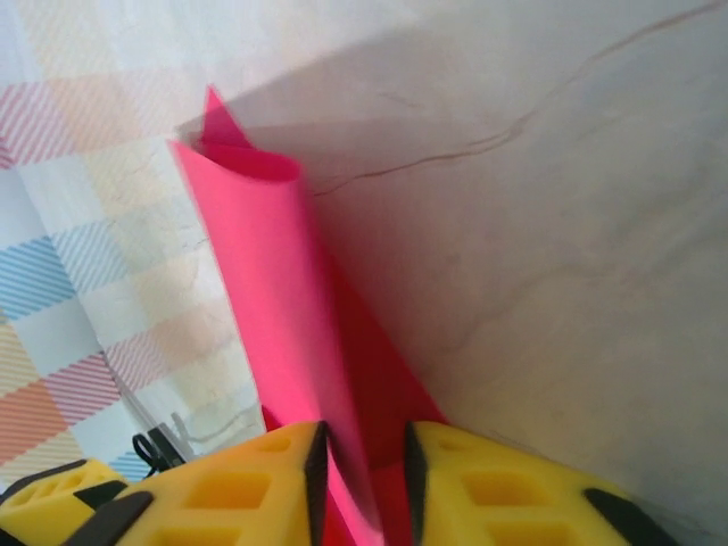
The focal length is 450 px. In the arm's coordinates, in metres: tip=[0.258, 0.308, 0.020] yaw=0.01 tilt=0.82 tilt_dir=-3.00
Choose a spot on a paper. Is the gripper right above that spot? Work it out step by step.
Paper: at (324, 363)
Going straight down, the gripper lands at: (365, 443)
Offset right in the image ~ -0.013 m
Offset up in the image ~ 0.014 m
Image right, in the arm's axes = (cos(yaw), sin(yaw)) = (cos(0.01), sin(0.01)) = (1.000, 0.010)
Image up, in the arm's axes = (-sin(yaw), cos(yaw)) = (-0.010, 1.000)
Move = offset right * image right + offset up * image up = -0.013 * (1.000, 0.010) + 0.014 * (-0.010, 1.000) = (-0.013, 0.014) m
New position = tip + move = (0.258, 0.308) + (-0.013, 0.014) = (0.245, 0.322) m
Distance to move = sqrt((-0.013)**2 + 0.014**2) = 0.019 m
Lined up (within 0.02 m)? 0.019 < 0.02, so yes
